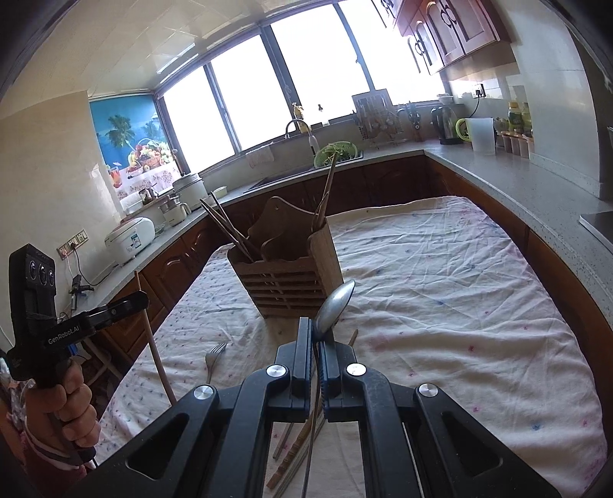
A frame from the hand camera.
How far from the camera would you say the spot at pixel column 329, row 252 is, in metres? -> 0.332
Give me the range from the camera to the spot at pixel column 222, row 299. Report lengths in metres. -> 0.510
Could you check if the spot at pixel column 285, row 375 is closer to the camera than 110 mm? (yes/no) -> Yes
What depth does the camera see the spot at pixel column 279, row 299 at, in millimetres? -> 364
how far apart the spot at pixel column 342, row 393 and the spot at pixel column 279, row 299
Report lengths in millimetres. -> 297
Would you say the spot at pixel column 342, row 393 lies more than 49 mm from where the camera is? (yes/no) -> Yes
